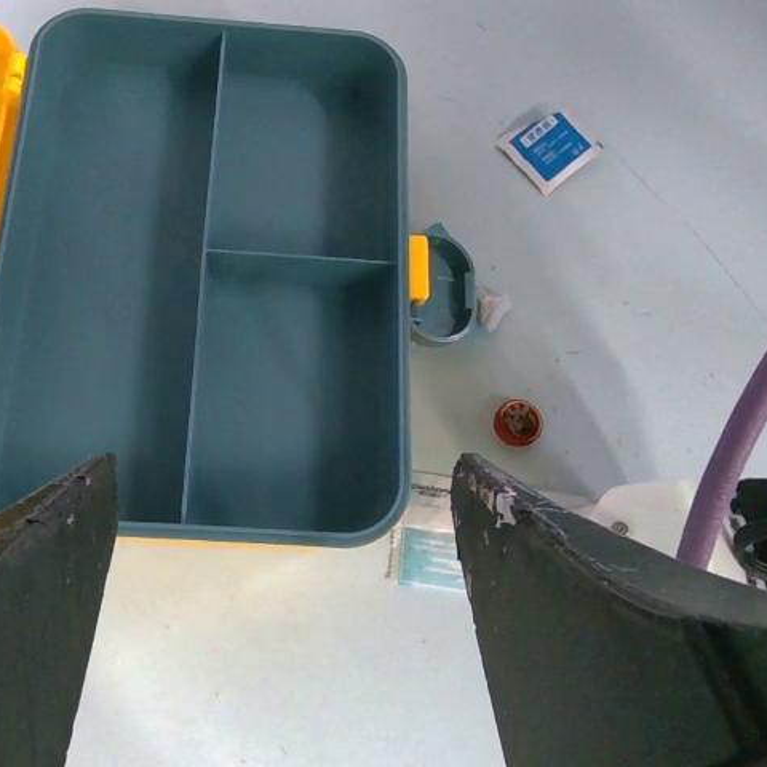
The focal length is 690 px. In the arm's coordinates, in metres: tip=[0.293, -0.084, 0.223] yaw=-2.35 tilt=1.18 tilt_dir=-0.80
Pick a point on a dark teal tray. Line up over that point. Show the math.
Dark teal tray: pixel (192, 339)
Spot straight below the gripper: (269, 525)
Offset right in the image ≈ -0.031 m
Offset up in the image ≈ 0.069 m
Image right, in the arm's axes = (cos(yaw), sin(yaw)) = (cos(-2.35), sin(-2.35)) = (-0.703, -0.711)
Image up, in the arm's axes = (-sin(yaw), cos(yaw)) = (0.711, -0.703)
Move = offset right · image right + offset up · image up = -0.031 · (-0.703, -0.711) + 0.069 · (0.711, -0.703) = (0.071, -0.026) m
Goal = tip + move = (0.293, -0.084) + (0.071, -0.026) = (0.364, -0.110) m
Length of the move = √(0.071² + (-0.026)²) = 0.076 m
Lined up before the move (within 0.02 m)? 0.076 ≥ 0.02, so no
